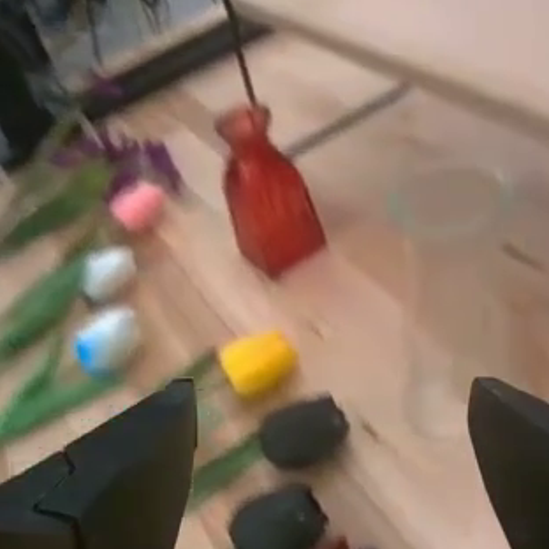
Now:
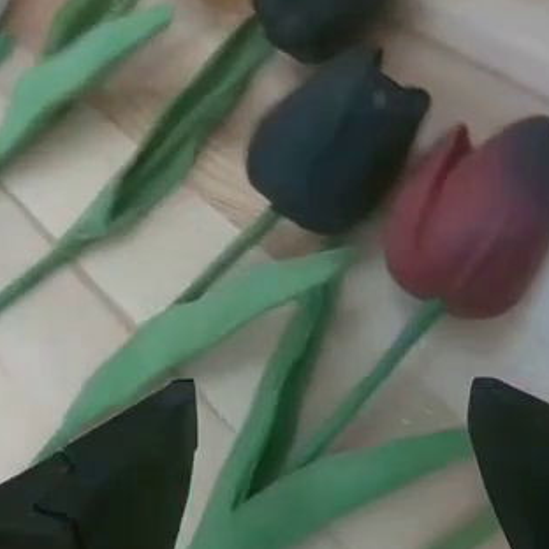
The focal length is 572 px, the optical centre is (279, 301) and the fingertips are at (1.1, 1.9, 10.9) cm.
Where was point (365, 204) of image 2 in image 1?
out of view
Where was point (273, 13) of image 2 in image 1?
[268, 445]
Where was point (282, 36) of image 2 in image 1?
[272, 454]
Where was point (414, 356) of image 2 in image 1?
out of view
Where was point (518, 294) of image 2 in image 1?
out of view
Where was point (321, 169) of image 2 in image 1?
[263, 543]
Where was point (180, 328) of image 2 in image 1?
out of view
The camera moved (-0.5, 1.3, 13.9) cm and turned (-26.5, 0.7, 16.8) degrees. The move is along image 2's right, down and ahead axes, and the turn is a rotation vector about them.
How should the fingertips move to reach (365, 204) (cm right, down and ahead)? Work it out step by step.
Same point in image 1: out of view, so can't triangulate
Depth ≈ 14.3 cm
Right of the camera = (x - centre x) × depth / focal length = (365 - 279) × 14.3 / 572 = 2.1 cm
Down from the camera = (y - centre y) × depth / focal length = (204 - 301) × 14.3 / 572 = -2.4 cm
From the fingertips = (right, down, depth) - fingertips = (2.1, -2.4, 14.3) - (1.1, 1.9, 10.9) = (1.0, -4.3, 3.4) cm
Between the fingers? no
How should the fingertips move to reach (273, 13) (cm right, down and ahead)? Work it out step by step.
Same point in image 1: (268, 445)
Lens distortion: small
Corrected for the turn = (268, 445) rotated by (26.5, -0.7, -16.8) degrees = (264, 177)
Shift in y = 177 - 13 = 164 px
Pixels from centre = 177 - 301 = -124 px
Depth = (focal length × move down - pixels from centre × move ahead) / shift = (572 × 1.3 - (-124) × 13.9) / 164 = (743.6 - (-1723.6)) / 164 = 2467.2 / 164 = 15.0 cm
Right of the camera = (x - centre x) × depth / focal length = (273 - 279) × 15.0 / 572 = -0.2 cm
Down from the camera = (y - centre y) × depth / focal length = (13 - 301) × 15.0 / 572 = -7.6 cm
From the fingertips = (right, down, depth) - fingertips = (-0.2, -7.6, 15.0) - (1.1, 1.9, 10.9) = (-1.3, -9.5, 4.1) cm
Between the fingers? no
